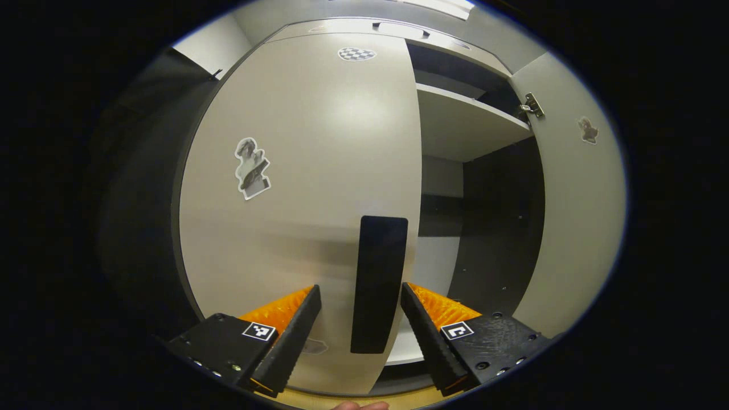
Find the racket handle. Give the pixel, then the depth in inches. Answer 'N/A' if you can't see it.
N/A

Point to the black handle, then give the depth in inches. Answer 'N/A' if you can't see it.
column 377, row 282, 4.3 inches

